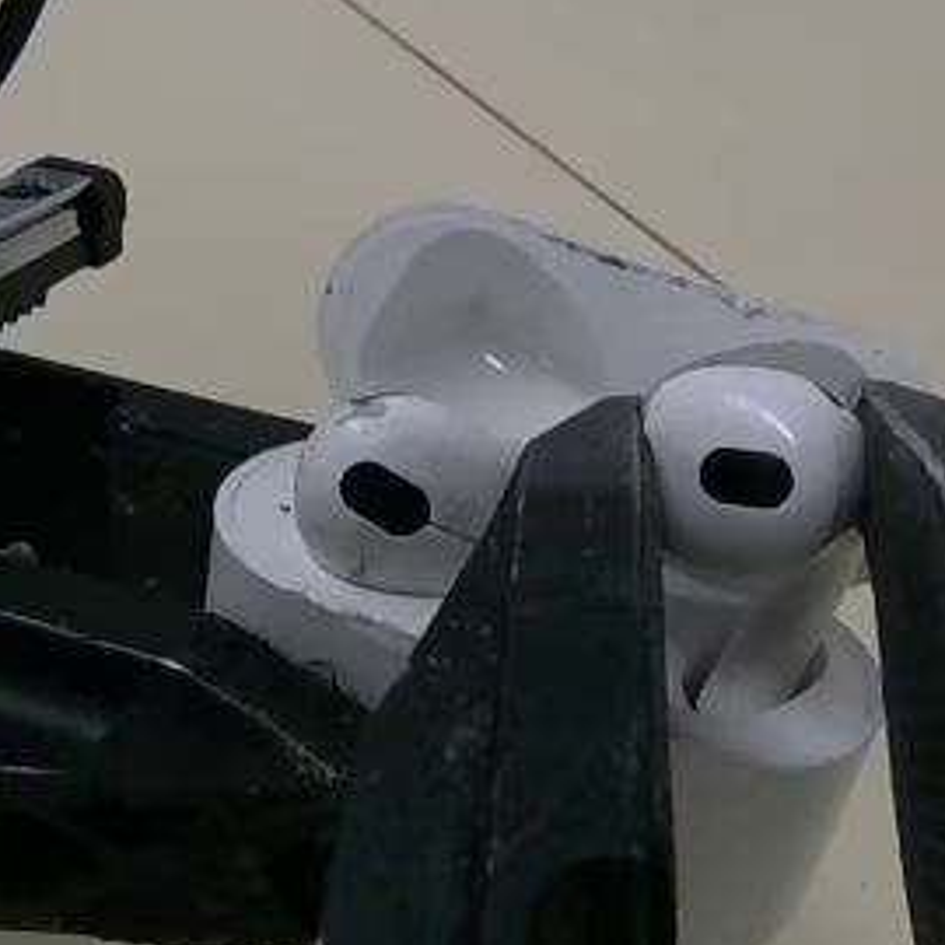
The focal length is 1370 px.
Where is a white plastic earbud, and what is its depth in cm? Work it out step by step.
Pixel: (400, 477)
Edge pixels: (349, 579), (436, 403)
Apparent span = sqrt((436 - 349)**2 + (579 - 403)**2) = 196 px
Real span ~ 1.5 cm
Distance from the camera = focal length * real span / apparent span = 1370 * 1.5 / 196 = 10.5 cm
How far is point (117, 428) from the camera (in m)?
0.129
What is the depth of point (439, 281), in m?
0.112
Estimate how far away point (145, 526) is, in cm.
12.9
